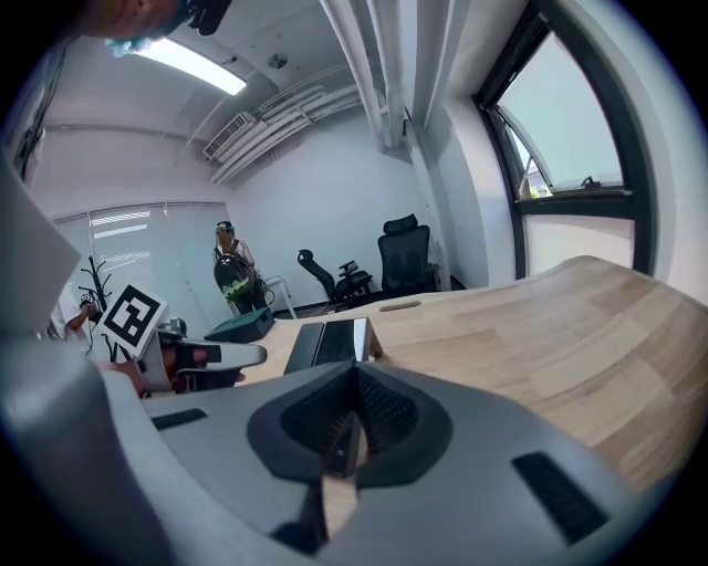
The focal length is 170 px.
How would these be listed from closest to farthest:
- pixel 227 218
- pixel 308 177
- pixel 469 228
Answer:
pixel 469 228 < pixel 308 177 < pixel 227 218

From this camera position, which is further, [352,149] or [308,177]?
[308,177]

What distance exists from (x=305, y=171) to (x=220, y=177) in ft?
4.956

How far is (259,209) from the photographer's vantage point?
7.946 ft

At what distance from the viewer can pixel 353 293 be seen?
211.8 centimetres

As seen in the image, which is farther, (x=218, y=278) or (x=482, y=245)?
(x=218, y=278)

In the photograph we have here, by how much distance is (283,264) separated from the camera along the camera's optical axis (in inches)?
102.09

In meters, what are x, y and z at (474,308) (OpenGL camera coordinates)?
(0.259, -0.061, -0.308)

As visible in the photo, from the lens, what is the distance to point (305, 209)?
2256 millimetres

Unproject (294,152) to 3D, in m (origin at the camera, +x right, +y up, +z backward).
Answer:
(-0.857, 1.906, -2.043)

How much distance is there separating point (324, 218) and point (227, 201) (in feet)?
6.202

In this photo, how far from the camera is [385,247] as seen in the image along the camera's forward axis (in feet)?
5.124

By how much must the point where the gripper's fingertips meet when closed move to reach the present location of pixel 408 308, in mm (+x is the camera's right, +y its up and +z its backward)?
(150, -20, -305)

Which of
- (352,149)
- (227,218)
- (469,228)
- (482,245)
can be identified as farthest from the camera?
(227,218)

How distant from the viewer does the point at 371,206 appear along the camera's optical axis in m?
2.047

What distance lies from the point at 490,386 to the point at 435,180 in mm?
1991

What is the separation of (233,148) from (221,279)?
1.939m

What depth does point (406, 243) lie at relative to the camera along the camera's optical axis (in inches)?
56.65

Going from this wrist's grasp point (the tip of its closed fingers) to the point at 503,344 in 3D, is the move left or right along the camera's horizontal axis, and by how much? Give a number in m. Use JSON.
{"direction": "right", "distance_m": 0.237}

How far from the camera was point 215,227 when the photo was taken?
215.4cm

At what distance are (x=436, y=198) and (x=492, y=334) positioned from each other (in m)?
1.842

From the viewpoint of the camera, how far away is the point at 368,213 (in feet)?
6.830

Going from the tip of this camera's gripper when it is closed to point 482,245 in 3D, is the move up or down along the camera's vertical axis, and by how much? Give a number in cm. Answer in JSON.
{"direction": "up", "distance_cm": 30.3}

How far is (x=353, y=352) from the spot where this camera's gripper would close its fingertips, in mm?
96

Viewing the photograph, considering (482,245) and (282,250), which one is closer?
(482,245)

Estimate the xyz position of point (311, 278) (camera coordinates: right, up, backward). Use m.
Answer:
(-0.643, 0.038, -2.551)

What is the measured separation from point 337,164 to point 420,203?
3.986 ft
